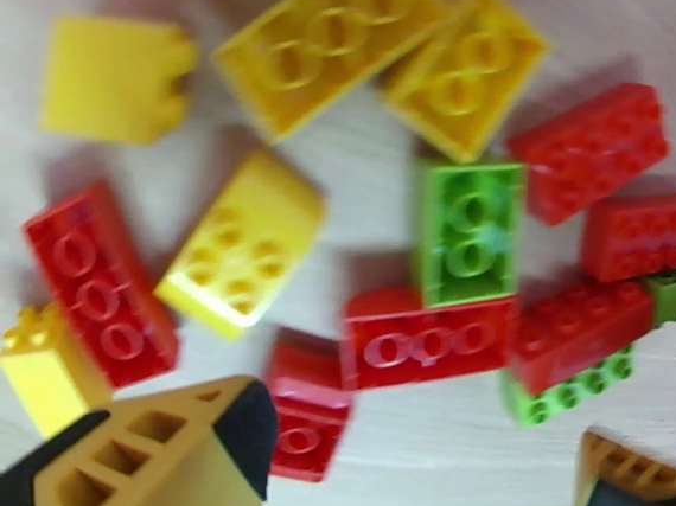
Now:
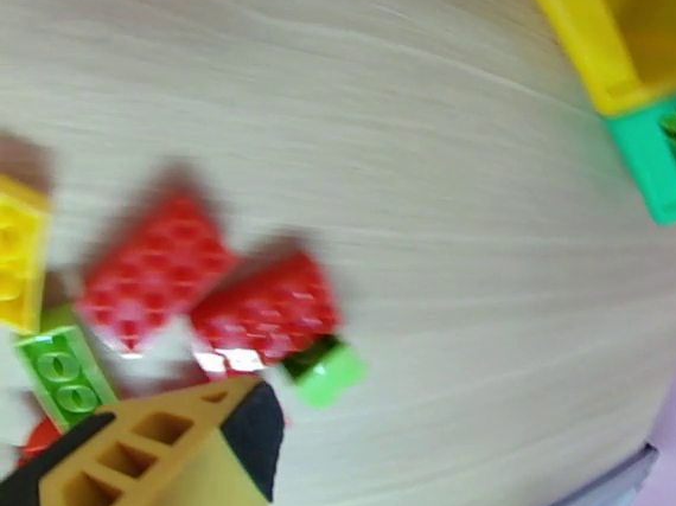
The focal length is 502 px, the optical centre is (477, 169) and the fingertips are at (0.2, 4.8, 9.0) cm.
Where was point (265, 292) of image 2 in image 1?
[660, 207]
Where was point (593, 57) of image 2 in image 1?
out of view
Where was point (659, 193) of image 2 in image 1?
out of view
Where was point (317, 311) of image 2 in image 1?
out of view
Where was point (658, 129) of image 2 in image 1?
out of view
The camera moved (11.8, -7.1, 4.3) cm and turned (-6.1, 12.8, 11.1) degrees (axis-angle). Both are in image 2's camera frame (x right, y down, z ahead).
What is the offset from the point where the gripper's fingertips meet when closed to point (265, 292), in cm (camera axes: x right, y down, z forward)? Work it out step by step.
In image 1: (660, 207)
Lens distortion: too large to triangulate
Estimated depth ~ 18.0 cm
Right of the camera ~ -8.4 cm
Down from the camera ~ 4.9 cm
Offset = (right, down, depth) - fingertips = (-8.4, 4.9, 18.0) - (0.2, 4.8, 9.0) = (-8.6, 0.1, 9.0) cm
Between the fingers? no
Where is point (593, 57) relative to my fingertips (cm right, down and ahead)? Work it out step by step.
In image 1: out of view, so can't triangulate
Estimated depth ~ 24.6 cm
Right of the camera ~ 5.9 cm
Down from the camera ~ -5.7 cm
Offset = (right, down, depth) - fingertips = (5.9, -5.7, 24.6) - (0.2, 4.8, 9.0) = (5.7, -10.5, 15.6) cm
Between the fingers? no
